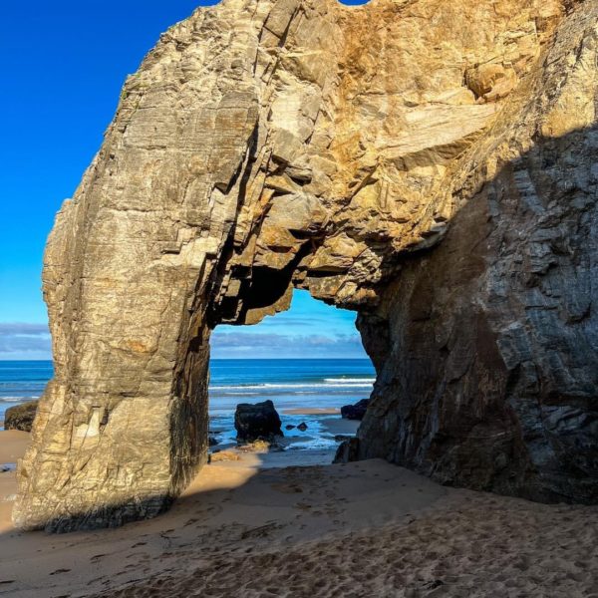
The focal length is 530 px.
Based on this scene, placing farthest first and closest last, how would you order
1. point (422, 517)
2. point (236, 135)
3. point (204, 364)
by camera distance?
1. point (204, 364)
2. point (236, 135)
3. point (422, 517)

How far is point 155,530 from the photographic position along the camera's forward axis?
7648mm

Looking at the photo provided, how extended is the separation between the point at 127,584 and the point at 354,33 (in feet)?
36.0

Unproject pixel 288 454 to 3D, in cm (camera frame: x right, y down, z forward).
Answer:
(-31, 457, 1562)

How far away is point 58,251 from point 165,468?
434cm

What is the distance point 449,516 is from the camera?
7.14 metres

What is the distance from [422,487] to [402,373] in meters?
2.71

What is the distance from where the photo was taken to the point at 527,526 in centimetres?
642

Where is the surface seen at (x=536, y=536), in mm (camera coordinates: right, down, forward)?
(2671, 2671, 5988)

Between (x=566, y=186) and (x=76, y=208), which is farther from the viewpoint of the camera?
(x=76, y=208)

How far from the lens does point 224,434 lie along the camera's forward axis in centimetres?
2144

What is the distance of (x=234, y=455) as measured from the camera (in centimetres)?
1464

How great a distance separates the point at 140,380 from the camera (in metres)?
8.52

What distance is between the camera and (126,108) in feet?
30.3

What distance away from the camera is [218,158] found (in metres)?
8.95

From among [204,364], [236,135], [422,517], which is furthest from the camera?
[204,364]

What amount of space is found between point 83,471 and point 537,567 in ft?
21.0

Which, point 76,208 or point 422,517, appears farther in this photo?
point 76,208

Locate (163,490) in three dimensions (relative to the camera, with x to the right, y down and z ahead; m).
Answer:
(-2.12, 3.01, 8.37)

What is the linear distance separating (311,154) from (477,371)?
5.47 metres

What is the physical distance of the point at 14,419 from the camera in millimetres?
20453

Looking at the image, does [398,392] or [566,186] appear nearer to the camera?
[566,186]

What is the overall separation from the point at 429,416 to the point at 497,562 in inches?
179
